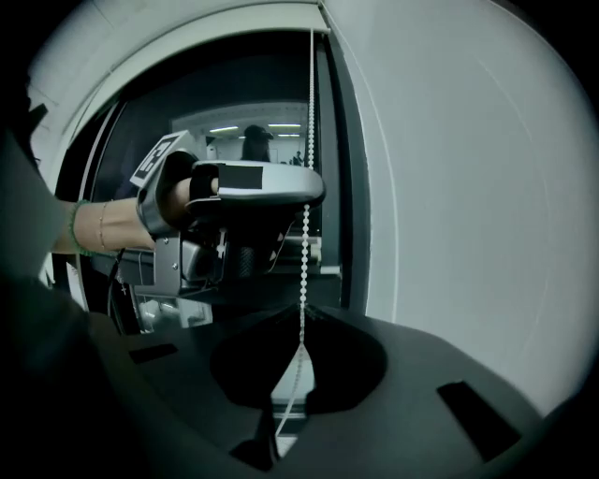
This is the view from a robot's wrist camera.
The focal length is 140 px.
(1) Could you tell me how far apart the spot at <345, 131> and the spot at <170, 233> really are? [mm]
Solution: 285
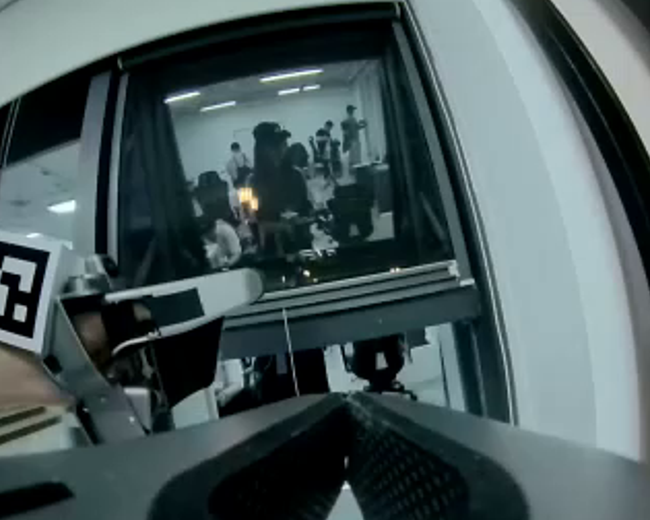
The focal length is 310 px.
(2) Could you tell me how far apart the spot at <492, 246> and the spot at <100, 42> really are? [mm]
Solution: 1210
